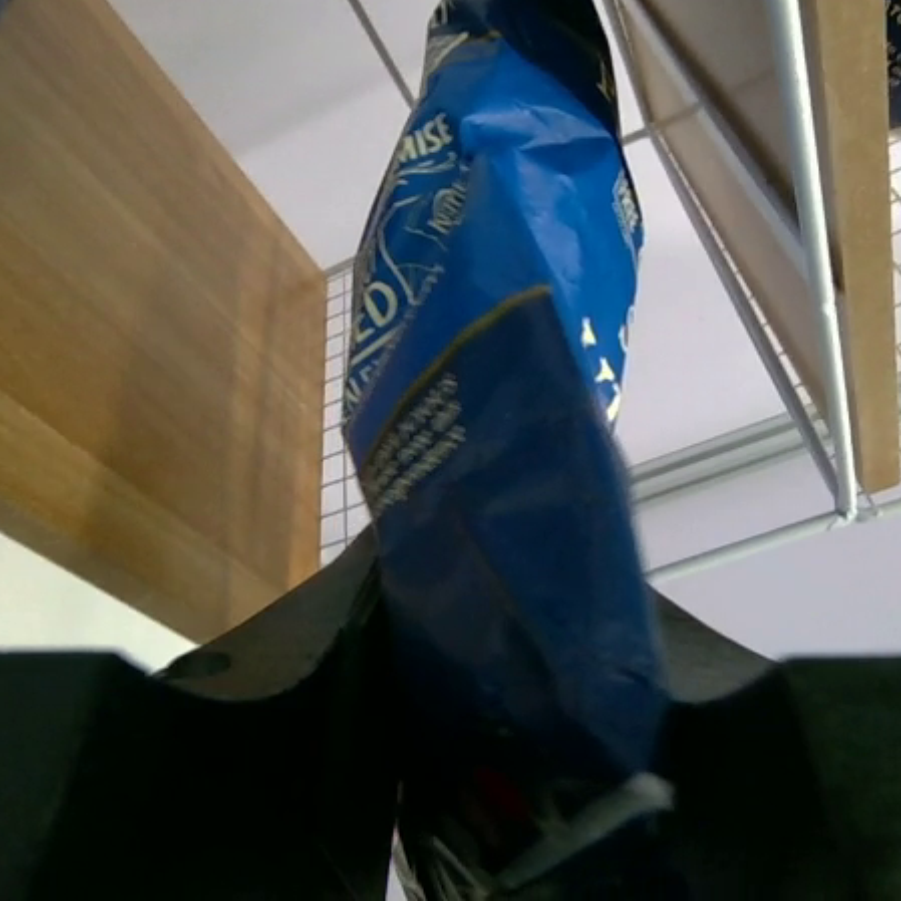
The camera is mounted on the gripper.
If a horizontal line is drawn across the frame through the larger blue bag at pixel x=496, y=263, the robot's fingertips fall below it.
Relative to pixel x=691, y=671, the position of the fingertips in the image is higher.
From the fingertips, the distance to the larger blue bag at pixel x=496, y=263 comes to 7.4 cm.
